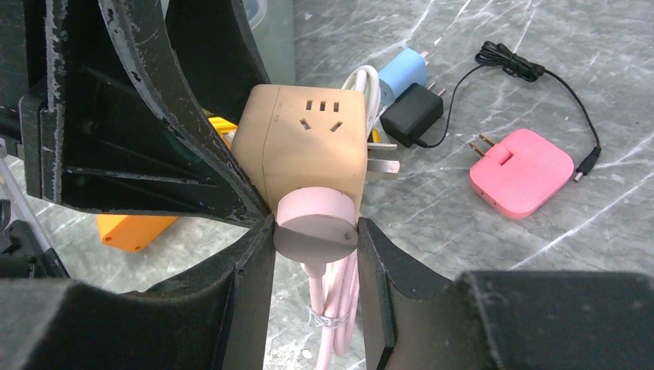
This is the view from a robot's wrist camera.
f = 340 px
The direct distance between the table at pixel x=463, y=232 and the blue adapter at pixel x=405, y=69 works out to 6 inches.
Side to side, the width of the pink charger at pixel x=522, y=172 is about 3 inches.
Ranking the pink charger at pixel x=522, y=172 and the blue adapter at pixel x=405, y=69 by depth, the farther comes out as the blue adapter.
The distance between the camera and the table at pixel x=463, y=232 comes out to 11 inches.
